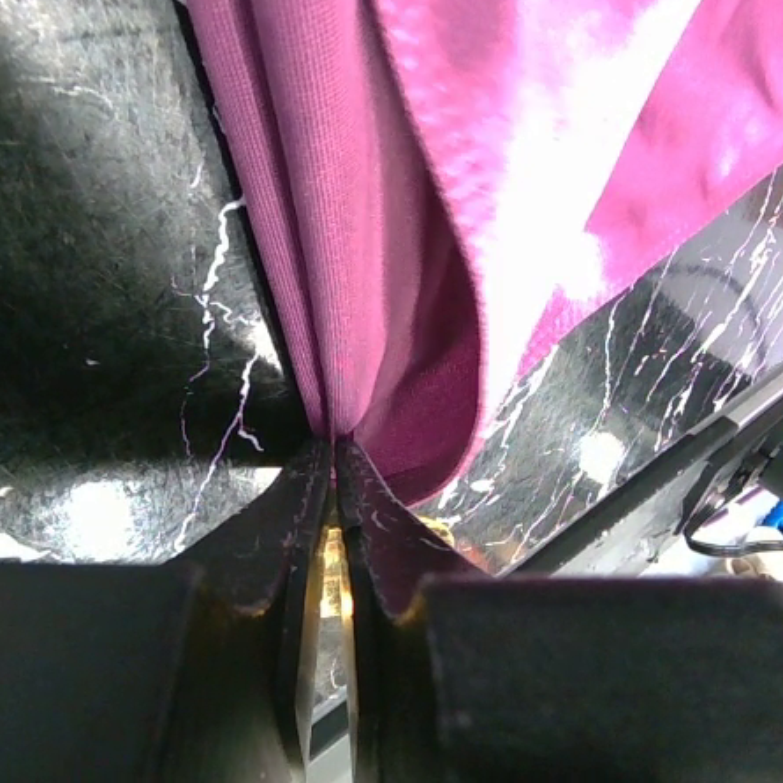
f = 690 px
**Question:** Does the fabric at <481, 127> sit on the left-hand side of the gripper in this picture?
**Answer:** no

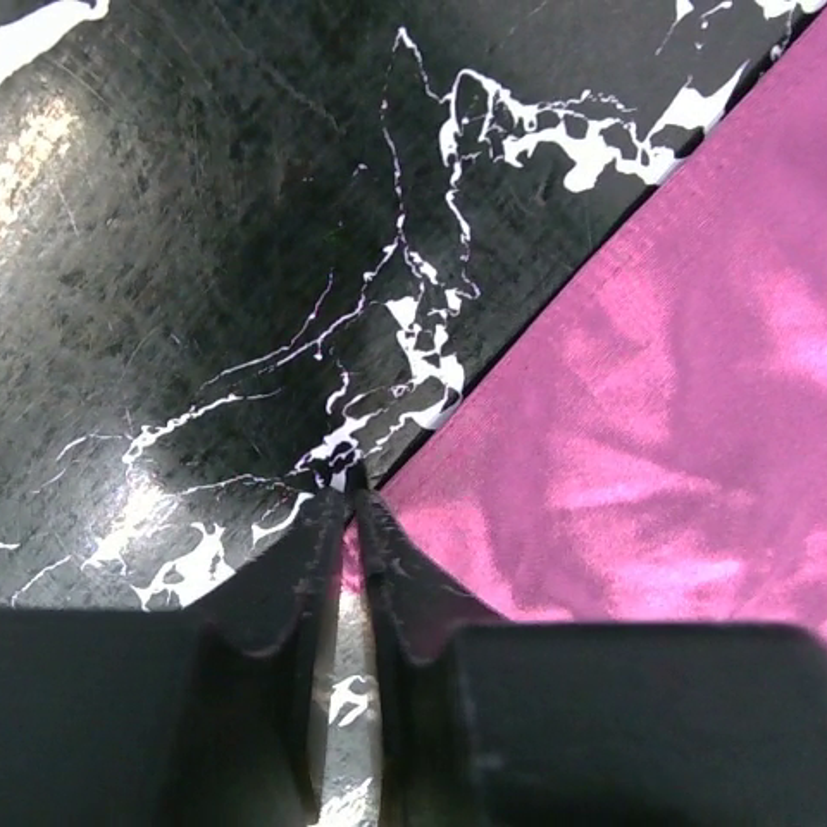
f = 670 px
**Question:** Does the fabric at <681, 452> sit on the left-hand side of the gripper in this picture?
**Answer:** no

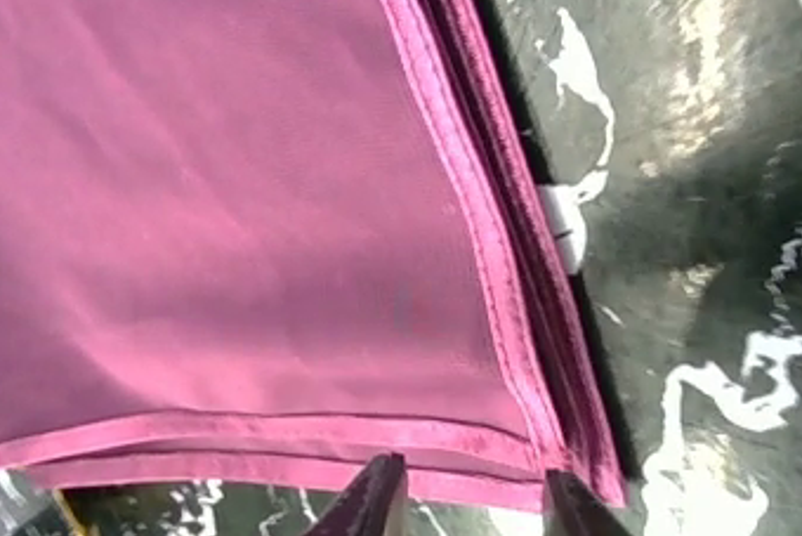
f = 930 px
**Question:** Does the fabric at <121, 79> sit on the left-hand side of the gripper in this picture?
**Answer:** yes

